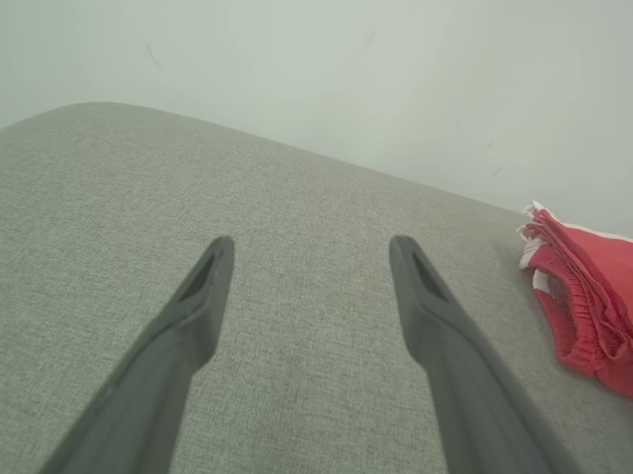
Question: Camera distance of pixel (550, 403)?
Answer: ~235 mm

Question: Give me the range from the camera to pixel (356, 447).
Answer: ~189 mm

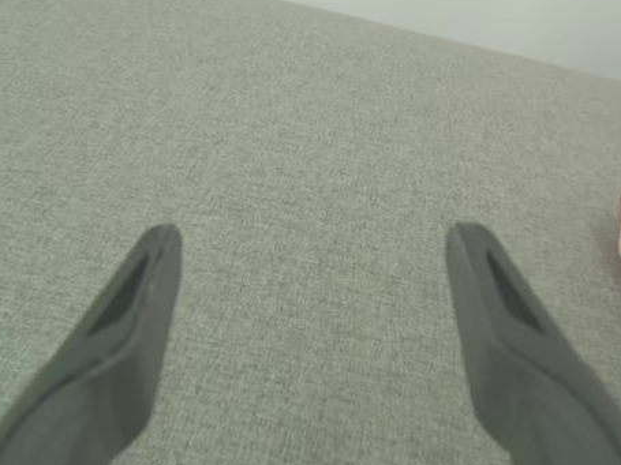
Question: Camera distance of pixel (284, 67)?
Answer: ~339 mm

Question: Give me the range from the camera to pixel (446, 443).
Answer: ~185 mm

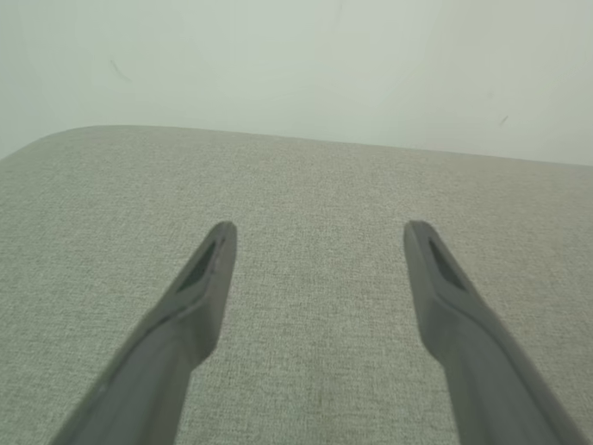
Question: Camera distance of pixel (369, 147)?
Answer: ~468 mm

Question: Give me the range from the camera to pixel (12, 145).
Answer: ~722 mm

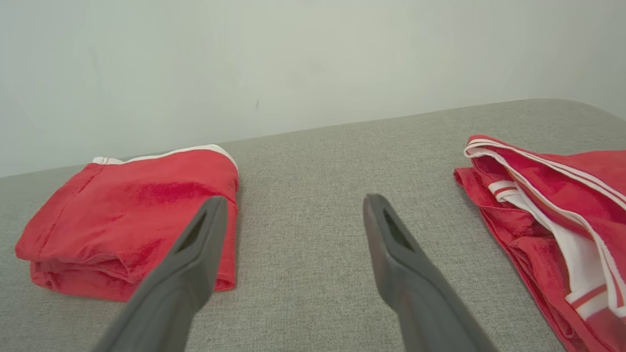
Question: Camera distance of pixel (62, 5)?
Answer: ~571 mm

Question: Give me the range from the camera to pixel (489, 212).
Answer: ~256 mm

